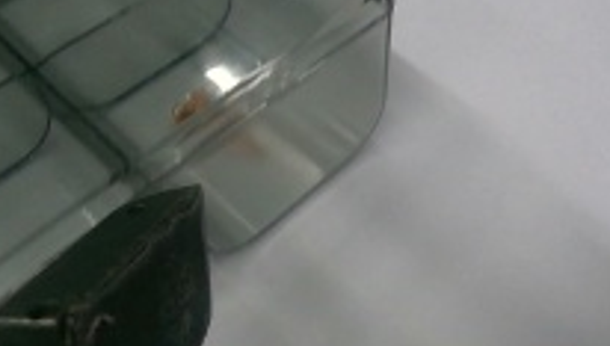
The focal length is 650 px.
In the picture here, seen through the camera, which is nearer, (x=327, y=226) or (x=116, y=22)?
(x=327, y=226)

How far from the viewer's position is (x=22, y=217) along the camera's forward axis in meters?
0.172

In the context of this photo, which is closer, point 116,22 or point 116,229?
point 116,229

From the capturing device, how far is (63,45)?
0.205m

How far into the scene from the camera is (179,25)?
0.207 meters

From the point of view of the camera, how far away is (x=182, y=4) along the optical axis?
8.34 inches

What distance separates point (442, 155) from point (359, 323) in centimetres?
5.3

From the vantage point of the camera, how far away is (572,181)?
16.5 cm

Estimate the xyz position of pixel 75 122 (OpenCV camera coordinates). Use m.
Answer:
(-0.062, -0.014, 0.188)

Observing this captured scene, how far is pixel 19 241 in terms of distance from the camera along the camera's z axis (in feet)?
0.551

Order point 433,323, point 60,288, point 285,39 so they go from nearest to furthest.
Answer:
point 60,288
point 433,323
point 285,39

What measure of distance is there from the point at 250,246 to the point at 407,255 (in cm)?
3.9

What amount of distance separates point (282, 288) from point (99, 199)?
54 mm

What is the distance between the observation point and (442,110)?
0.597ft

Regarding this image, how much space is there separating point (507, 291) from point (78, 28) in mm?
149

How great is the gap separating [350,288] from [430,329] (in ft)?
0.071

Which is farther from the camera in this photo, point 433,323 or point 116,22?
point 116,22

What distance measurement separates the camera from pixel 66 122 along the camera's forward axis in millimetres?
188

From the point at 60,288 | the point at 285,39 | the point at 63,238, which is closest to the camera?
the point at 60,288

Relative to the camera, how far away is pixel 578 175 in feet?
0.546

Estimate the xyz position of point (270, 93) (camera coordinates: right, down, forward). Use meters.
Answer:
(-0.006, -0.016, 0.131)

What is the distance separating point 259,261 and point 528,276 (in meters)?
0.066

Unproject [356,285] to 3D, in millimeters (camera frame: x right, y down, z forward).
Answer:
(13, 27, 154)
